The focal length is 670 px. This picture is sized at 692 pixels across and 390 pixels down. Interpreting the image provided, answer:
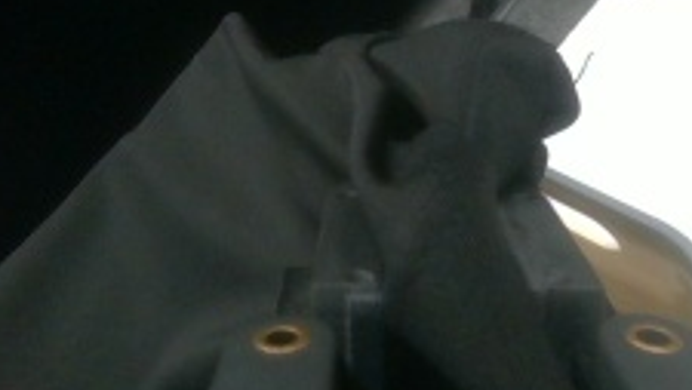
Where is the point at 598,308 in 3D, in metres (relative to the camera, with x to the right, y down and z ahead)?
(0.031, 0.014, 0.082)

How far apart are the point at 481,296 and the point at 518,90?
0.169ft

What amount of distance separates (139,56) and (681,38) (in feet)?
2.916

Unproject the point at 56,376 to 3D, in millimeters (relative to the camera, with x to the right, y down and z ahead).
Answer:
(-70, 44, 166)

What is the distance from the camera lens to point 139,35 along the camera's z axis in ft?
3.456

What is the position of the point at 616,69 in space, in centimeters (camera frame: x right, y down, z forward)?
(14.8, -6.9, 35.6)

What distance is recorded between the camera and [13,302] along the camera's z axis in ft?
0.562

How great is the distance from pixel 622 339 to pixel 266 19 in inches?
47.18

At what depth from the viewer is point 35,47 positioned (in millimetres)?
953

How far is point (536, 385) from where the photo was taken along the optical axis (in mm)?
72

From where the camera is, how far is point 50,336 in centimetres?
16.9

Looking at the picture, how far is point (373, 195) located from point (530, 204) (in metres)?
0.024

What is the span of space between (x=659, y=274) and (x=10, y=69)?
941mm

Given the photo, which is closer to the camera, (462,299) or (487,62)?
(462,299)

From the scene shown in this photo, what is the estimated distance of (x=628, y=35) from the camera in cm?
36.4

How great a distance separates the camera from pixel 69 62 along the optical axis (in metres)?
0.992

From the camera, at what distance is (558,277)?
0.276 ft

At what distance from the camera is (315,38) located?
1316 mm

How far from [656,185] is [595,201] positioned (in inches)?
4.18
